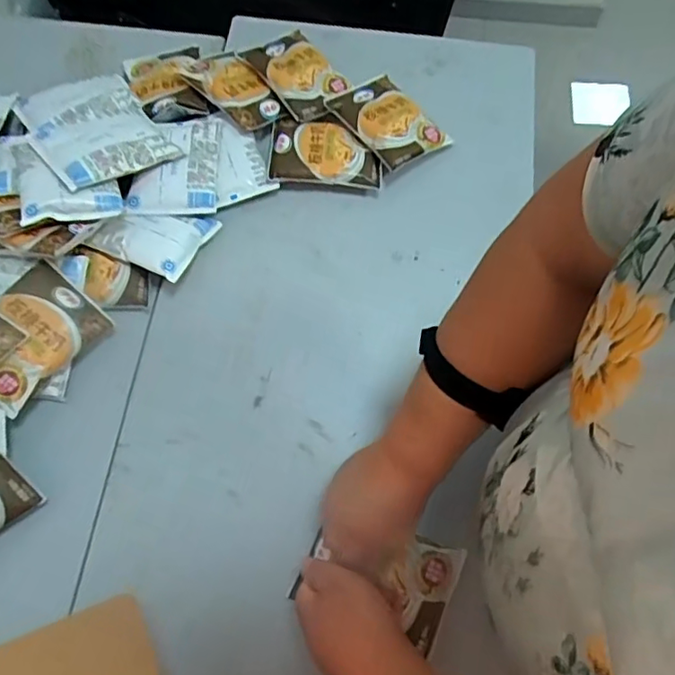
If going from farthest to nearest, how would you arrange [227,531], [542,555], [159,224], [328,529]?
[159,224]
[227,531]
[328,529]
[542,555]

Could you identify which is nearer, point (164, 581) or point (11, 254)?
point (164, 581)

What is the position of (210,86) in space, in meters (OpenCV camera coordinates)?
(-0.152, -0.301, 0.698)

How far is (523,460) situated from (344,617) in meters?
0.18

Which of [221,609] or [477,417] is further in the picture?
[221,609]

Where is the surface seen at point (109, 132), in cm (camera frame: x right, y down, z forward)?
(-24.7, -22.2, 63.1)

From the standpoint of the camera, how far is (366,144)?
69.4 cm

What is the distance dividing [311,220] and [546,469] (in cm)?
42.8

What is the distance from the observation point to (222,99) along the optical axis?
0.70 m

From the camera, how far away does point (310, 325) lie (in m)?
0.62

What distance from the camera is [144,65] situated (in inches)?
30.05

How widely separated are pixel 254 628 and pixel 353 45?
28.93 inches

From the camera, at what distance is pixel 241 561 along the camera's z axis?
0.55 meters

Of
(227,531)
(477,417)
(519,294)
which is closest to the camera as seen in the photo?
(519,294)

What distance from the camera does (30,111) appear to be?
0.69 m

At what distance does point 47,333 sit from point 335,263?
305mm

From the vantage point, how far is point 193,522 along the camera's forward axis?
1.810 feet

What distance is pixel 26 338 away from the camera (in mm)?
557

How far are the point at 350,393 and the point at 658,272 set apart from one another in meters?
0.38

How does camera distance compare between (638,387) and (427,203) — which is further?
(427,203)

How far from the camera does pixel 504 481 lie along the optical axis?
374 mm

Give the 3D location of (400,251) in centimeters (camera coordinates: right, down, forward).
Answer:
(7.2, -9.8, 66.2)

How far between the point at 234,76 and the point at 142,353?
0.36 m
